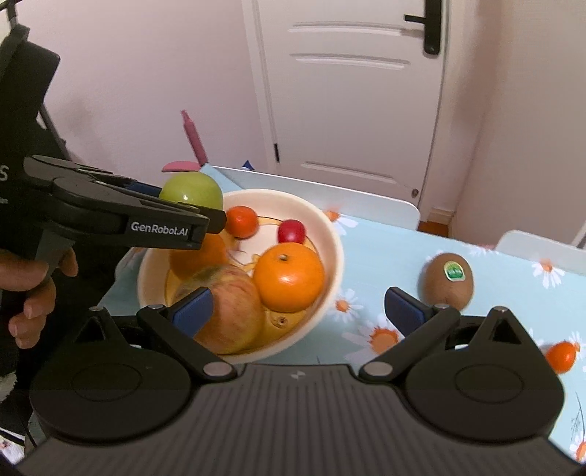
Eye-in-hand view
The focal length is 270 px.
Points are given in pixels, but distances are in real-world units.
How far from point 117,215 is point 440,210?
142.0 cm
Is point 440,210 nearer to the camera than point 117,215, or the other way round?
Point 117,215
At what distance from the camera does point 350,127 appear?
116.2 cm
I'd like the distance from the camera to point 198,144.
48.1 cm
Judging by depth only, is point 510,141 nearer to the viewer than point 200,291? Yes or no?
No
For this image, is point 238,139 less than 60 cm away from the camera? Yes or no?
No
